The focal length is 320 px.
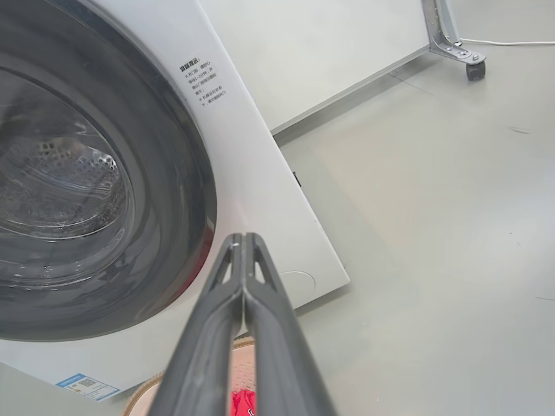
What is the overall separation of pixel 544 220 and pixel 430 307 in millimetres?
247

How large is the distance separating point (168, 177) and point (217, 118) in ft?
0.288

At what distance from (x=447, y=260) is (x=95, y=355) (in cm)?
66.4

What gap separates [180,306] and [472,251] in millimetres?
515

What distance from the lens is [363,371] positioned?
501mm

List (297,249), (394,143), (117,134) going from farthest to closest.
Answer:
1. (394,143)
2. (297,249)
3. (117,134)

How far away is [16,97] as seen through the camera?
0.326 metres

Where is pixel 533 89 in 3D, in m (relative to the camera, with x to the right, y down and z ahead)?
(0.610, -0.281, 0.806)

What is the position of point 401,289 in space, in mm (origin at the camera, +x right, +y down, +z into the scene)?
(223, 147, 577)

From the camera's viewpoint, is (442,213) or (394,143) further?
(394,143)

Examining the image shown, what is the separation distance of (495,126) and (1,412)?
153.5cm

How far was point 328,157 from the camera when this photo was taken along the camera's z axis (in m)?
1.006

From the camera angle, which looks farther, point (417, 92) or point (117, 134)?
point (417, 92)

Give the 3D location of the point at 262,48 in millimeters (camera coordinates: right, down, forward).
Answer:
(-42, -441, 920)

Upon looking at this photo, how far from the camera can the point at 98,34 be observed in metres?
0.285

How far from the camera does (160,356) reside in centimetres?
58.0

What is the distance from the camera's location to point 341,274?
1.900ft

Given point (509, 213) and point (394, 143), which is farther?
point (394, 143)

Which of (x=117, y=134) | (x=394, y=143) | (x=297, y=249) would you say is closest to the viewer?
(x=117, y=134)

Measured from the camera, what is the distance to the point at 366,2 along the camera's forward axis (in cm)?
92.4

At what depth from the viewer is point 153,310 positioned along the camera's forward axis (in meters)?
0.449

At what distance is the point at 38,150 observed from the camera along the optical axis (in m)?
0.381

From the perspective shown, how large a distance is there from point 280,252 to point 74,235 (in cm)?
31.1
